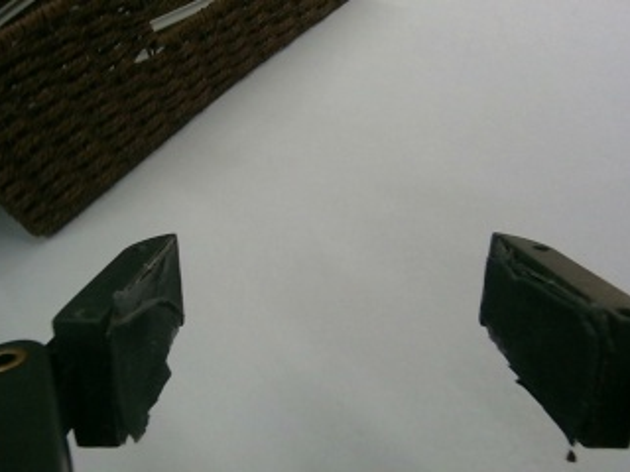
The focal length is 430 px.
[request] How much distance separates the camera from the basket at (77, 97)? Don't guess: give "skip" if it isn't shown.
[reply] about 273 millimetres
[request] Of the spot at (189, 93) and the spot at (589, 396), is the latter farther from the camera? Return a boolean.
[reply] false
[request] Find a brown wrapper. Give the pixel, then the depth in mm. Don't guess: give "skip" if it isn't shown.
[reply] skip
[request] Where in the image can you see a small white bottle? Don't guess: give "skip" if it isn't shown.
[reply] skip
